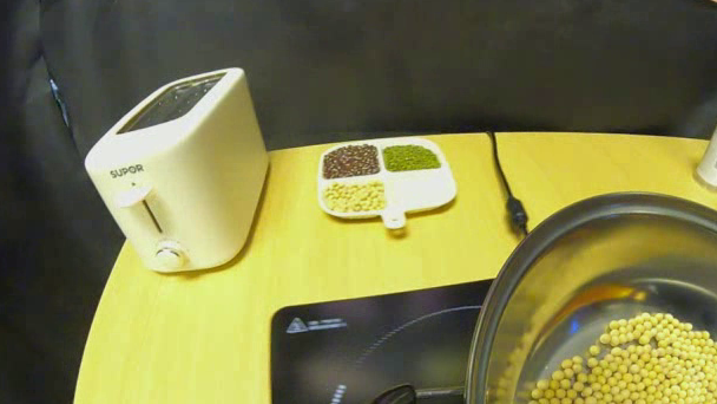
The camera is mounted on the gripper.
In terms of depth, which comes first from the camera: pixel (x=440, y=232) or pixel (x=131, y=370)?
Pixel (x=131, y=370)
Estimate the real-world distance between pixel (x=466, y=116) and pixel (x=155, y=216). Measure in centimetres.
42.6cm
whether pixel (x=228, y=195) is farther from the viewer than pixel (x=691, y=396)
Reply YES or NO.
YES
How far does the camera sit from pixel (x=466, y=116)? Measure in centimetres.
51.9cm
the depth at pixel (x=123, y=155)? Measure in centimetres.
25.8cm
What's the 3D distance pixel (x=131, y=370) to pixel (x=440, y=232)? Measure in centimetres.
33.0cm
